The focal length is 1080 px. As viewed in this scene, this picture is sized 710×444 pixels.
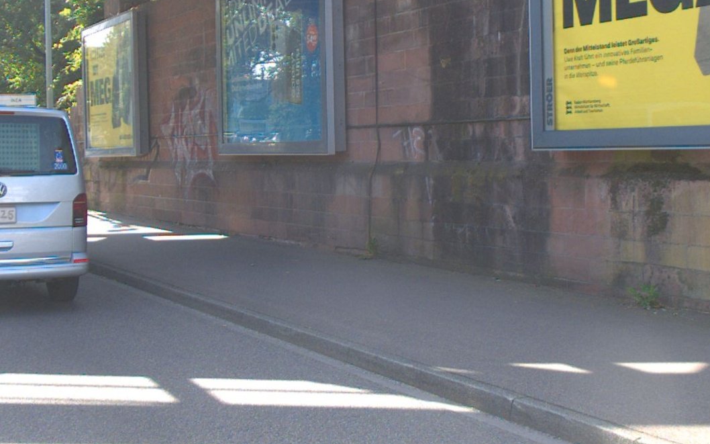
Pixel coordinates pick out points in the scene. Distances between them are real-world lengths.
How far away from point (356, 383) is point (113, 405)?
1603mm

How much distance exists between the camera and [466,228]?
12006mm

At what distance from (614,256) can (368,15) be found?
515cm

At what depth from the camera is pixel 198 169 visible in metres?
18.7

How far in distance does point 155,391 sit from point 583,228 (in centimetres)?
485

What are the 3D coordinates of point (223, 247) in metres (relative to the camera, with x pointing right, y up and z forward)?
(-1.93, -0.35, 15.98)

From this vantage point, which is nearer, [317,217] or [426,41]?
[426,41]

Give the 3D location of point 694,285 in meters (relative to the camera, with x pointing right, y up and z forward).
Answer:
(2.88, -0.51, 9.22)

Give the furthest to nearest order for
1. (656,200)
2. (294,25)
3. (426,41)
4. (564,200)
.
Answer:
(294,25) > (426,41) > (564,200) > (656,200)

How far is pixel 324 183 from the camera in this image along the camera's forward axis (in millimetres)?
14821

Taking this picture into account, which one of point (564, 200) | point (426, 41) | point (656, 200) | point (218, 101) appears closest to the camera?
point (656, 200)

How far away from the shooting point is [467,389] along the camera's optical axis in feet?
22.7

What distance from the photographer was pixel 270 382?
24.5 ft

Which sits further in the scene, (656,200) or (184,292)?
(184,292)

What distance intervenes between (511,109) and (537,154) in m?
0.58

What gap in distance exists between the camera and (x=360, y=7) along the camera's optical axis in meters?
13.9

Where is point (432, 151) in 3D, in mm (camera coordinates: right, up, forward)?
(908, 788, 12654)

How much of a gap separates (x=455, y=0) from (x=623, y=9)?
2918 millimetres

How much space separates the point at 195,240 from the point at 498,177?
23.3 ft

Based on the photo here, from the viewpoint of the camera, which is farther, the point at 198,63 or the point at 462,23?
the point at 198,63

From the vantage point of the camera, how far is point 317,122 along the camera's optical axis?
14.8 meters

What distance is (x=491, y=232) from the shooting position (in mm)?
11642

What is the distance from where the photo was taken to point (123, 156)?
2244 centimetres
